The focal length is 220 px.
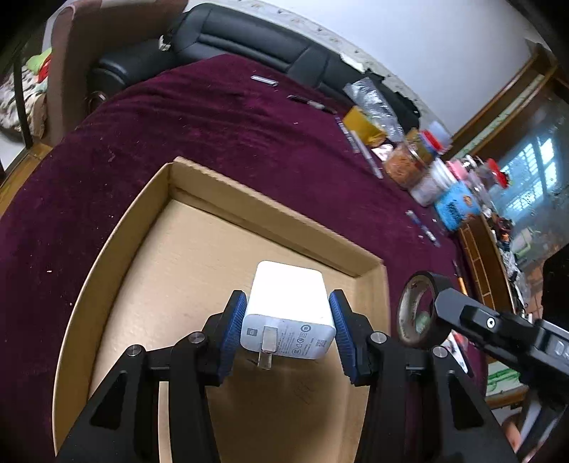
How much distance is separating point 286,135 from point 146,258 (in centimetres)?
24.8

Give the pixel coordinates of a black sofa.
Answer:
[249, 39]

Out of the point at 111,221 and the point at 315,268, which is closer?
the point at 111,221

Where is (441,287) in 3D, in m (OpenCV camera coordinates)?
(0.105, 0.031, 0.117)

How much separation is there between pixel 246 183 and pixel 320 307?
0.15 m

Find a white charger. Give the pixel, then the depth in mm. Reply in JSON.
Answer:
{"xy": [290, 306], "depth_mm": 101}

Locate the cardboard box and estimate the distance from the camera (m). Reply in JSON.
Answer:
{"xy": [270, 223], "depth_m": 0.167}

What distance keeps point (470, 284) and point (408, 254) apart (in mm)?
328

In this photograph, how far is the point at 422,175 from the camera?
386mm

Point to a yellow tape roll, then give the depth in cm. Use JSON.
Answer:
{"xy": [363, 123], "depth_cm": 41.3}

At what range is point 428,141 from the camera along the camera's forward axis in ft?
1.07

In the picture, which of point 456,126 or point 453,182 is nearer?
point 453,182

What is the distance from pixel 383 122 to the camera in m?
1.00

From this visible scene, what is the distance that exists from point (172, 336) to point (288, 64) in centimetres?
136.9

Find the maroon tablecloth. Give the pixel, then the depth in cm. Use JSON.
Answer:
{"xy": [213, 121], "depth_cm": 22.6}

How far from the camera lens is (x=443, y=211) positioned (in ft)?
1.38

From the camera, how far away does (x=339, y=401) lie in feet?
0.46

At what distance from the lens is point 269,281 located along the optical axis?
0.392 feet

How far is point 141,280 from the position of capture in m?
0.12

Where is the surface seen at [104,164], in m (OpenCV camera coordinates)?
(-0.158, -0.067, 0.133)

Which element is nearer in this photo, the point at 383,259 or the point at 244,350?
the point at 244,350

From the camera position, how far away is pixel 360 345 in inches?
2.88
